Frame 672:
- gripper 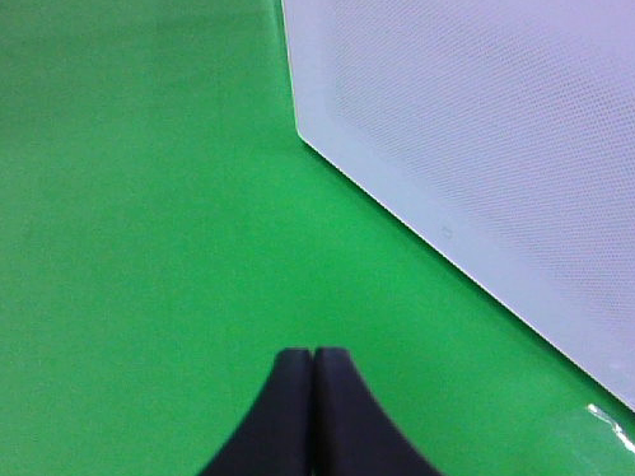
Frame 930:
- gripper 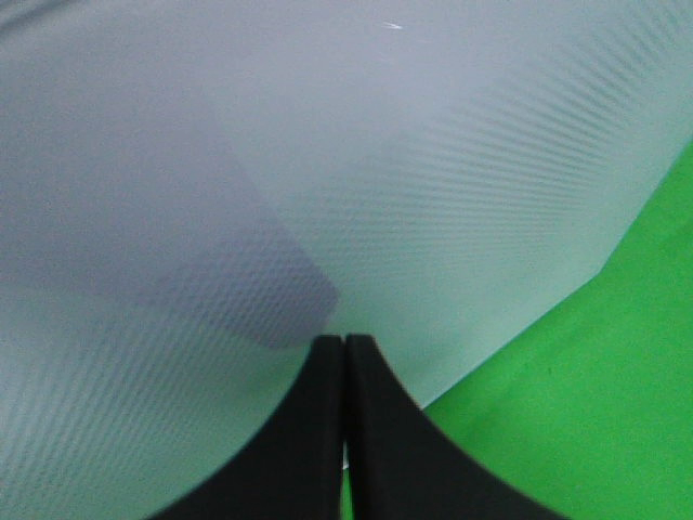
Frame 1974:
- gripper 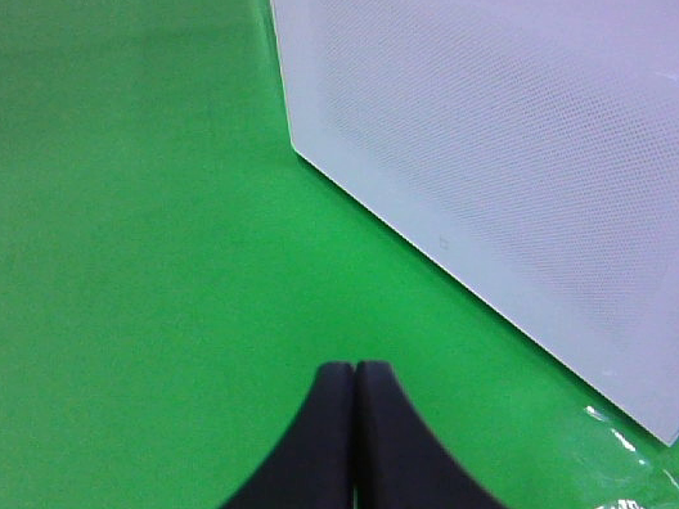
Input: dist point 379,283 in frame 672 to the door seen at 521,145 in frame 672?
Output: 6.2 inches.
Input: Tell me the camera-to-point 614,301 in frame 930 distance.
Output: 10.8 inches.
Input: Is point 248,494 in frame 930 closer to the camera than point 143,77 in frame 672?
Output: Yes.
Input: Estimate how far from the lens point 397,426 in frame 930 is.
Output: 3.2 inches.
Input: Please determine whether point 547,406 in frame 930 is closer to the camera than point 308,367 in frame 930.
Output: No.
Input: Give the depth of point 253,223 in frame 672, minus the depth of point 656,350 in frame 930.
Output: 9.1 inches.
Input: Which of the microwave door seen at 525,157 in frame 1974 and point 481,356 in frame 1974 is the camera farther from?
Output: Point 481,356 in frame 1974.
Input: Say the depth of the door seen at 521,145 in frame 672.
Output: 12.5 inches.
